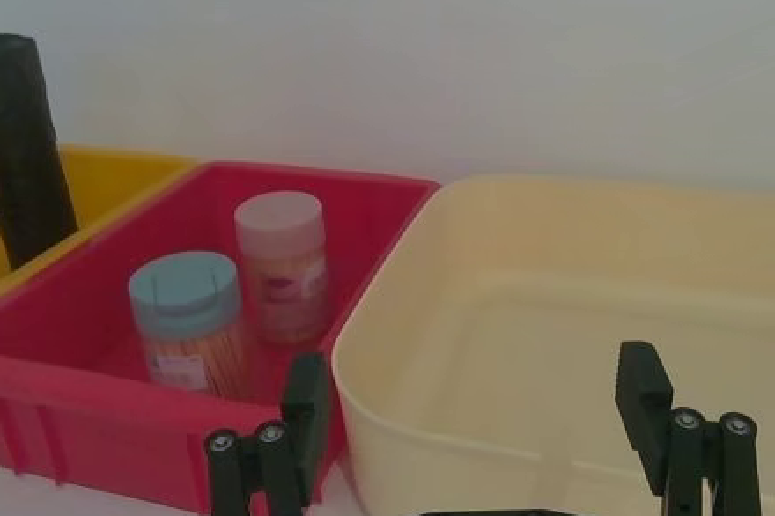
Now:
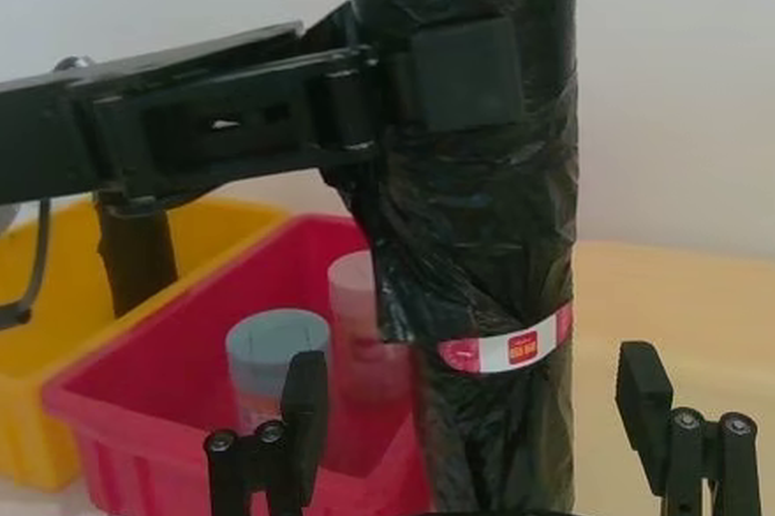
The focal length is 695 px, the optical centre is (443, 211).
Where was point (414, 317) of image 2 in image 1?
moved
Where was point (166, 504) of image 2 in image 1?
[72, 452]
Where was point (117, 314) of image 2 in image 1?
[11, 267]
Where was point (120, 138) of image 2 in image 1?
moved
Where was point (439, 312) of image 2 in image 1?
moved
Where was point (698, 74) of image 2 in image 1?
[597, 5]
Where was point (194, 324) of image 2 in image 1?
[96, 275]
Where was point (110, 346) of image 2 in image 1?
[3, 300]
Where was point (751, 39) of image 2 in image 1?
out of view
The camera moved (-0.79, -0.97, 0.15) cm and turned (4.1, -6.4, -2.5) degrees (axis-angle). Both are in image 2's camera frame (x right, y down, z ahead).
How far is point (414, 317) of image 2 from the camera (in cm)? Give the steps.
In image 1: it moved, so can't triangulate
Depth ≈ 16.8 cm
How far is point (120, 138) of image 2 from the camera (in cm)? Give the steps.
In image 1: it moved, so can't triangulate
Depth ≈ 12.2 cm
